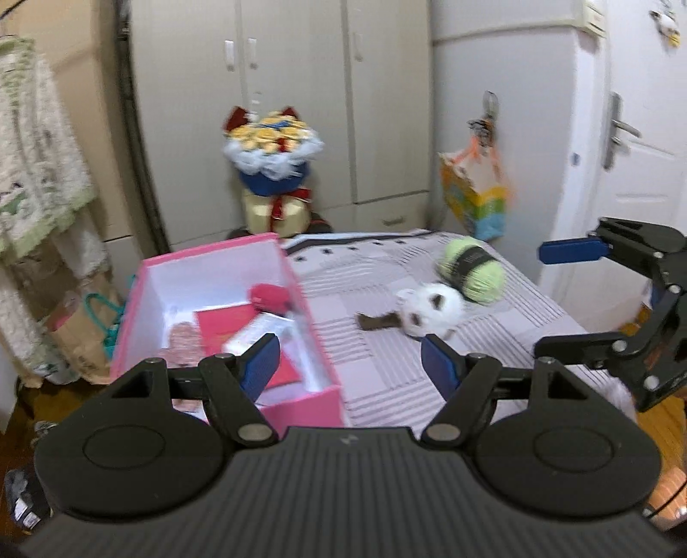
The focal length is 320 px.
green yarn ball pixel = x=475, y=274
the pink box at x=302, y=406 depth estimate = 22.4 centimeters
lens-to-spot at x=316, y=58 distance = 88.9 centimeters
can see the colourful paper bag = Yes
the spot at x=422, y=305 camera range = 38.7 centimeters
